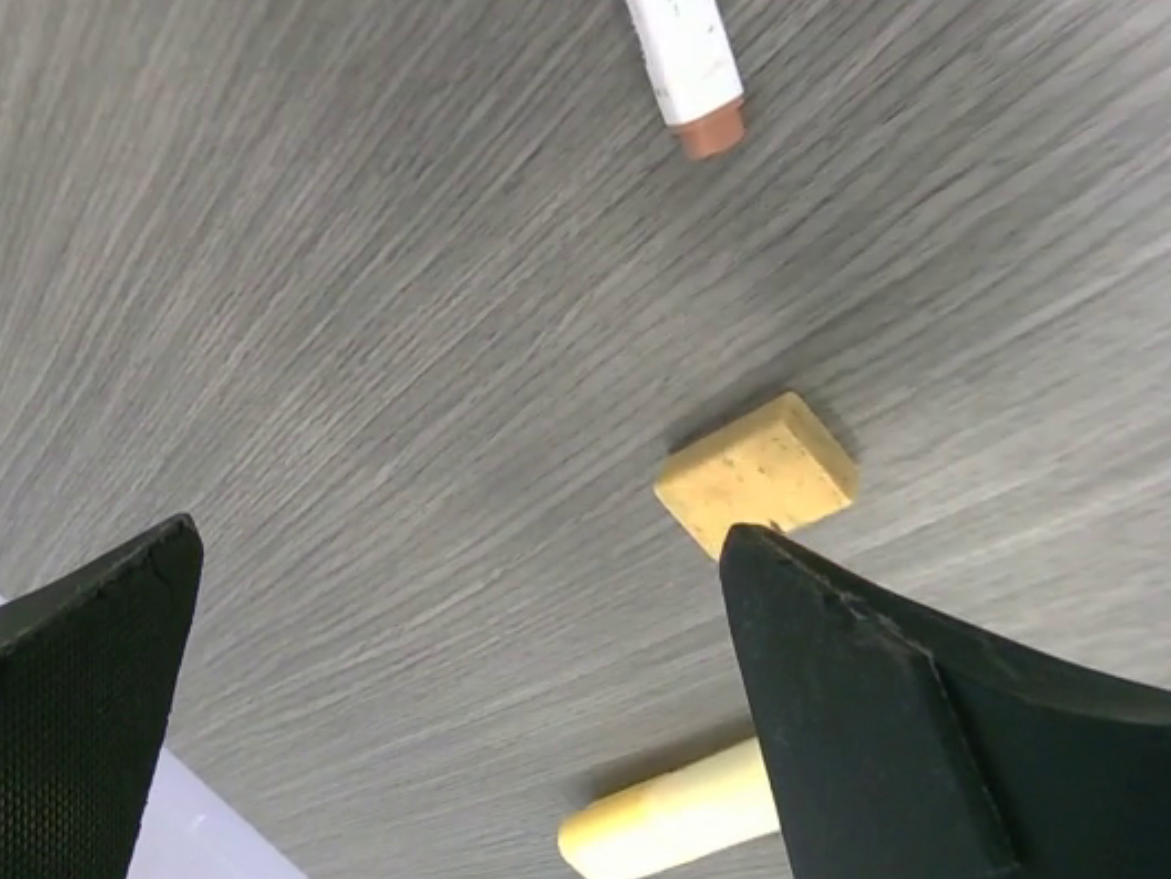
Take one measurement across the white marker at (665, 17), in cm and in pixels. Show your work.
Real size ≈ 1.2 cm
Endpoints: (635, 28), (713, 2)
Size in pixels = √((713 - 635)² + (28 - 2)²) = 82 px
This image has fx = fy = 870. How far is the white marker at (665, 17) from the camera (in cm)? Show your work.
Distance = focal length × real size / size in pixels = 870 × 1.2 / 82 = 12.7 cm
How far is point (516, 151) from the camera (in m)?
0.164
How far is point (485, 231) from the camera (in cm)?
17.6
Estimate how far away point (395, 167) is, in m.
0.177
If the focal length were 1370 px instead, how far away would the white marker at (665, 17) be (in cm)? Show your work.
Distance = focal length × real size / size in pixels = 1370 × 1.2 / 82 = 20.0 cm
